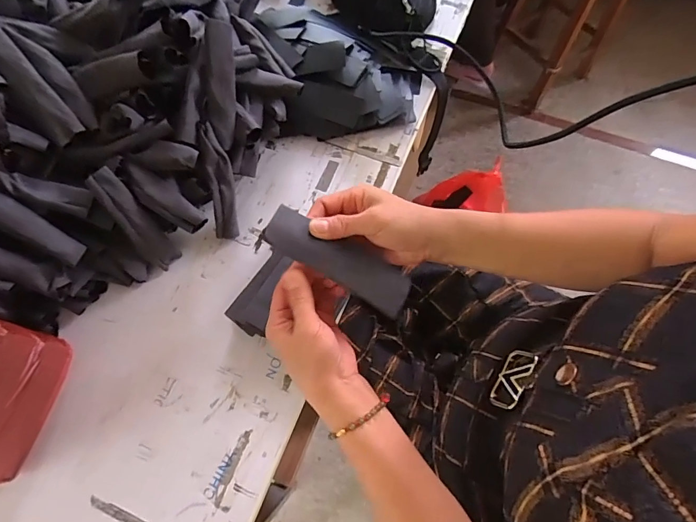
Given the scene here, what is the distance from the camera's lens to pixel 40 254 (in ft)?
1.50

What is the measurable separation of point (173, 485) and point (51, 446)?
0.16m

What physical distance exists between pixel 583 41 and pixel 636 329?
1547 millimetres

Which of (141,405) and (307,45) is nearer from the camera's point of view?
(141,405)

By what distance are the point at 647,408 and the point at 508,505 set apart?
114mm

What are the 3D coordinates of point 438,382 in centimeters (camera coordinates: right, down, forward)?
(12.3, 16.6, 56.8)

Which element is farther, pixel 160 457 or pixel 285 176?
pixel 285 176

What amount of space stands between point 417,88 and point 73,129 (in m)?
0.47

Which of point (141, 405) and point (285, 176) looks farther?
point (285, 176)

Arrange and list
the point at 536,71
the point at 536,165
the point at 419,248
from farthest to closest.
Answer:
the point at 536,71 → the point at 536,165 → the point at 419,248

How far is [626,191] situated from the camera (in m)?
1.45

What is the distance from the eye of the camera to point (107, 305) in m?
0.53

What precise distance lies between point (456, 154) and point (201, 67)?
1174 millimetres

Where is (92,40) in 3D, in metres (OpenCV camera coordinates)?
(-0.319, -0.276, 0.505)

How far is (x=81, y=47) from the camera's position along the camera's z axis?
1.632 feet

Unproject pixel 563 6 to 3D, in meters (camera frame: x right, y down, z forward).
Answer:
(0.791, -0.935, 1.528)

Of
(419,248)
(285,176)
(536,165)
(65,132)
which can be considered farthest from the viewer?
(536,165)

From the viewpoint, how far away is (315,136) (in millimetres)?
602

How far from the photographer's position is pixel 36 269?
45.9 centimetres

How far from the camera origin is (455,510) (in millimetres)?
366

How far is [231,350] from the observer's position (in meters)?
0.51

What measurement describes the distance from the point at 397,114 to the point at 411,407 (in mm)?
407

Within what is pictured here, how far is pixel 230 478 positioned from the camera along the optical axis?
46.5 cm
